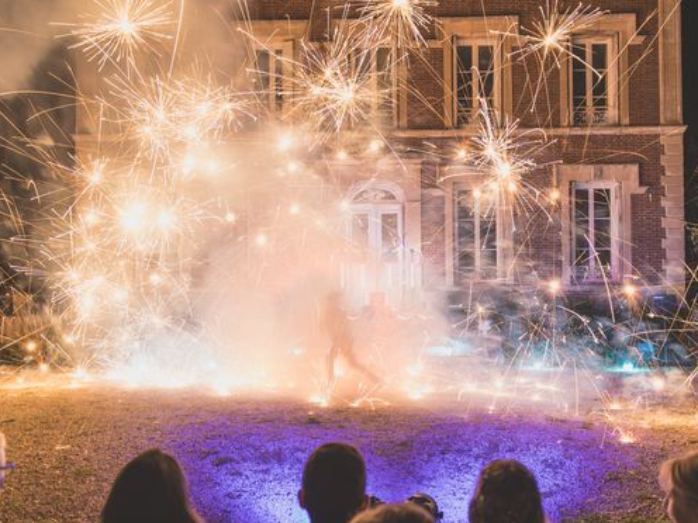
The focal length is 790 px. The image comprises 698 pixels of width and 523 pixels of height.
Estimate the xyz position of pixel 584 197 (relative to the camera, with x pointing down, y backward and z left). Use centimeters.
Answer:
(-139, -1716, -510)

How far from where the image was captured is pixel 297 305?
48.0ft

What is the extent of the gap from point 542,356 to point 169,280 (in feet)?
24.9

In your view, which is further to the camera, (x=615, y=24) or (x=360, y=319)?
(x=615, y=24)

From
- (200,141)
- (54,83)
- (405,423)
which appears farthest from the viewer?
(54,83)

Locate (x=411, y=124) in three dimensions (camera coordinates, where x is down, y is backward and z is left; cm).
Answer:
(-297, -1705, -135)

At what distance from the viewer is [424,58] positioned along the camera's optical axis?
55.7 ft

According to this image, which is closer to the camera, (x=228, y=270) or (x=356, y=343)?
(x=356, y=343)

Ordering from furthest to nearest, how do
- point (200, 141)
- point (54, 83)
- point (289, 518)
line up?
1. point (54, 83)
2. point (200, 141)
3. point (289, 518)

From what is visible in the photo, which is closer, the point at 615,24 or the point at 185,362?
the point at 185,362

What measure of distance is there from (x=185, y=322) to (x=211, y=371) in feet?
8.00

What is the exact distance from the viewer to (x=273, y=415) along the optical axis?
345 inches

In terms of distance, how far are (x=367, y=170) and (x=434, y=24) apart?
3.46m

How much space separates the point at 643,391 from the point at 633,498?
552cm

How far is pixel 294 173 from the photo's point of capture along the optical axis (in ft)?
54.8

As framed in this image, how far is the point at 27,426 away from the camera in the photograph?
318 inches

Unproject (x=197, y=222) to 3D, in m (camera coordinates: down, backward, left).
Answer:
(-0.82, -16.69, 3.22)

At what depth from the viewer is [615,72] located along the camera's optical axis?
16991 millimetres

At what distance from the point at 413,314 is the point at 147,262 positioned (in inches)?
210

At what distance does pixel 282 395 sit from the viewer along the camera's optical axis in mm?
10336

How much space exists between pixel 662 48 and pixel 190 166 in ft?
33.7

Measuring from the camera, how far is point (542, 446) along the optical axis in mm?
7185

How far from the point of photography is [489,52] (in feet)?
56.1
